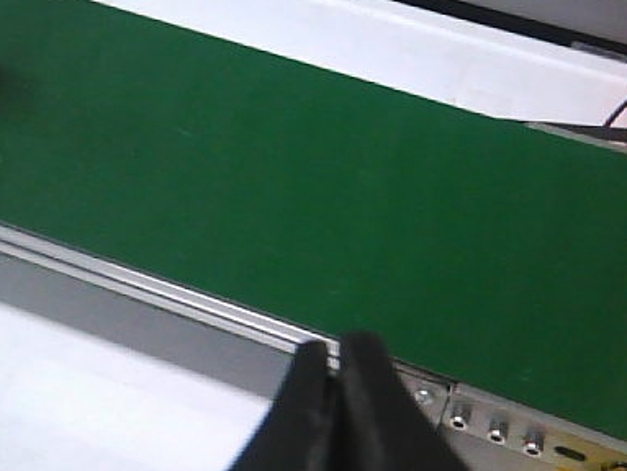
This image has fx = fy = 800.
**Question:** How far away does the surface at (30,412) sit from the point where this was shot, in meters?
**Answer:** Around 0.370 meters.

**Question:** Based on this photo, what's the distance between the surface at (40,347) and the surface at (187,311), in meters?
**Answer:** Around 0.097 meters.

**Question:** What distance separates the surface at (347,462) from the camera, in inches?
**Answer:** Around 3.6 inches.

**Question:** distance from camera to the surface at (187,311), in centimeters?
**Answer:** Around 33.4 centimeters.

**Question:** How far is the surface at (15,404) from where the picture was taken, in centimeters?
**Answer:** Around 37.2 centimeters.

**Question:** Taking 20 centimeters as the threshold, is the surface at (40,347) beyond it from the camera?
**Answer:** Yes.

